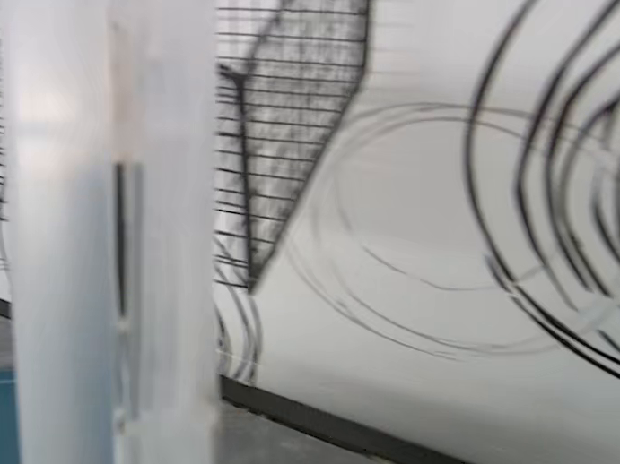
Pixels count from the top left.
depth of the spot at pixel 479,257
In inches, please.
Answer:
17.1 in.
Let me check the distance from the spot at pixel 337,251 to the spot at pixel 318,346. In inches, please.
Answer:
3.9 in.
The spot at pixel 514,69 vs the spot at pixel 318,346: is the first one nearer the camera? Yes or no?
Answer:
Yes.
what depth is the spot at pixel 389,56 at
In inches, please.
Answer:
14.7 in.
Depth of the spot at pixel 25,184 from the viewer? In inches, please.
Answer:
1.9 in.
